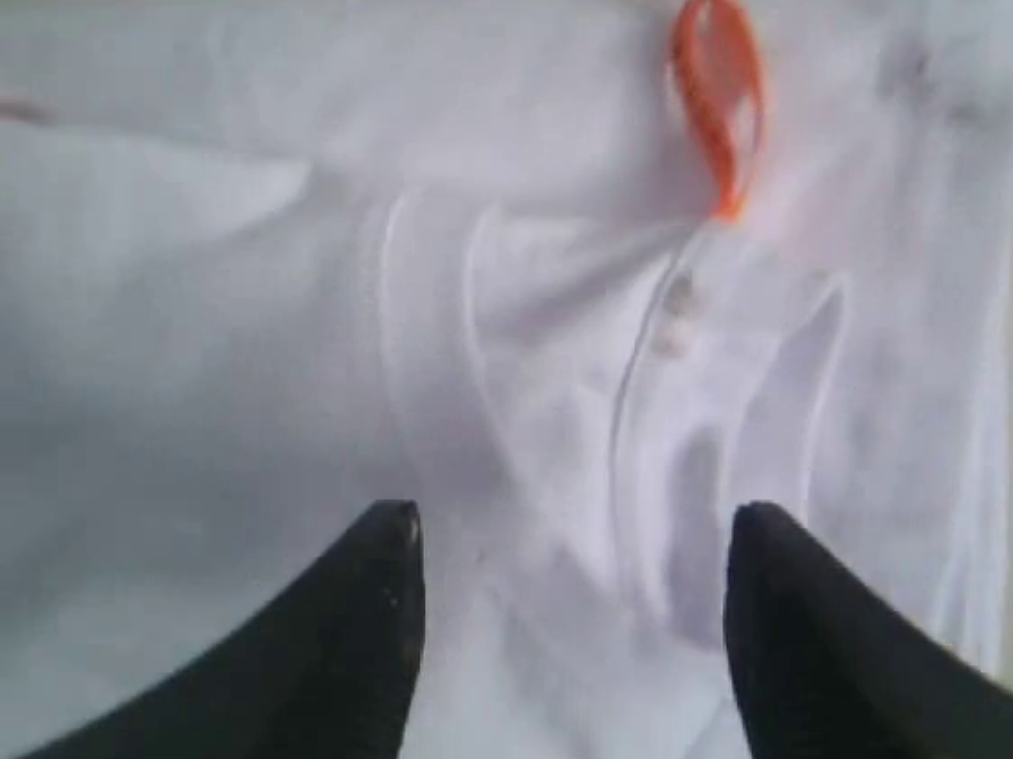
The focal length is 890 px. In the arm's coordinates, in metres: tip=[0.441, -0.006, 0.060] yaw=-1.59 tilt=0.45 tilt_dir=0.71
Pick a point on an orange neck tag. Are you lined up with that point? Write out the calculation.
Orange neck tag: pixel (718, 71)
Where the gripper would land: (672, 459)
Offset right in the picture ≈ 0.006 m
Offset up in the picture ≈ 0.085 m
Picture right, in the arm's axes = (cos(yaw), sin(yaw)) = (cos(-1.59), sin(-1.59)) = (-0.019, -1.000)
Picture up, in the arm's axes = (-sin(yaw), cos(yaw)) = (1.000, -0.019)
Move = offset right × picture right + offset up × picture up = 0.006 × (-0.019, -1.000) + 0.085 × (1.000, -0.019) = (0.085, -0.008) m
New position = tip + move = (0.441, -0.006) + (0.085, -0.008) = (0.526, -0.014) m
Distance to move = √(0.085² + (-0.008)²) = 0.085 m
Lined up (within 0.02 m)? 0.085 ≥ 0.02, so no
